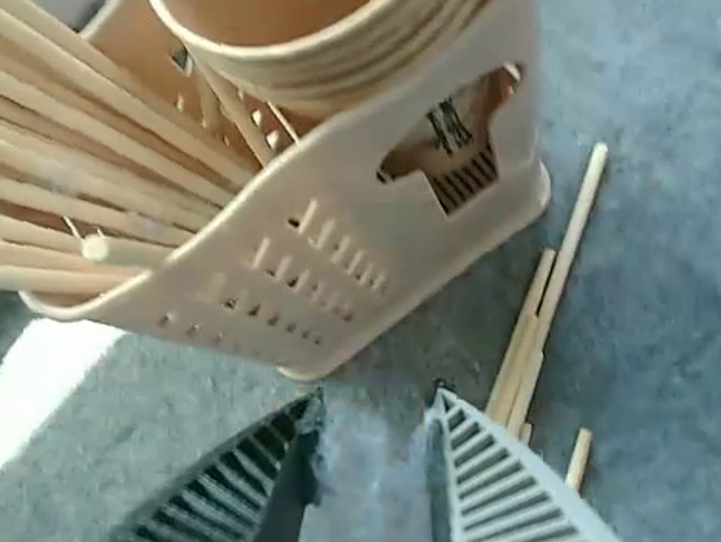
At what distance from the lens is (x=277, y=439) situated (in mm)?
120

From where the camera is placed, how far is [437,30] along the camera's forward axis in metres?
0.146

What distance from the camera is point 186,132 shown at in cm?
21.3

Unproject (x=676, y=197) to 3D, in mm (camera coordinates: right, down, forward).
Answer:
(126, -29, 284)

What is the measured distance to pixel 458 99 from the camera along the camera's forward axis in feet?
0.616

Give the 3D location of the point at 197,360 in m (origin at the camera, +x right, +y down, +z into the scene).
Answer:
(-0.077, 0.042, 0.326)

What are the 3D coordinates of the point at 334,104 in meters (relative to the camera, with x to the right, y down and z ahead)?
(-0.006, -0.037, 0.156)

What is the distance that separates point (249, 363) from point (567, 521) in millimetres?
238

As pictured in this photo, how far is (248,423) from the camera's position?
1.016 ft

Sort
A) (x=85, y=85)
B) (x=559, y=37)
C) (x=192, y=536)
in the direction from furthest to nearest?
1. (x=559, y=37)
2. (x=85, y=85)
3. (x=192, y=536)

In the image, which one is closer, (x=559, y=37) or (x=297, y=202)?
(x=297, y=202)

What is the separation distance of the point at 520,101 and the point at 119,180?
0.117 meters

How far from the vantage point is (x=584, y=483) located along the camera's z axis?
0.868 feet

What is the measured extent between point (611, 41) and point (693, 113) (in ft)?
0.159

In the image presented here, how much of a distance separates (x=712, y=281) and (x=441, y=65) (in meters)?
0.170

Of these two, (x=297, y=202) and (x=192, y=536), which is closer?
(x=192, y=536)

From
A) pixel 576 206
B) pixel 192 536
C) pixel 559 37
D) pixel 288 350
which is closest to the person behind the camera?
pixel 192 536

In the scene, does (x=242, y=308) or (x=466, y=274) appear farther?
(x=466, y=274)

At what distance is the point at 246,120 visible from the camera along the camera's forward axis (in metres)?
0.221

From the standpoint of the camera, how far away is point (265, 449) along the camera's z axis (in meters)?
0.116

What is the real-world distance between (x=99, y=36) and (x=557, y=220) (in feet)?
0.623

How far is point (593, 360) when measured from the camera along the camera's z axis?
27.5cm
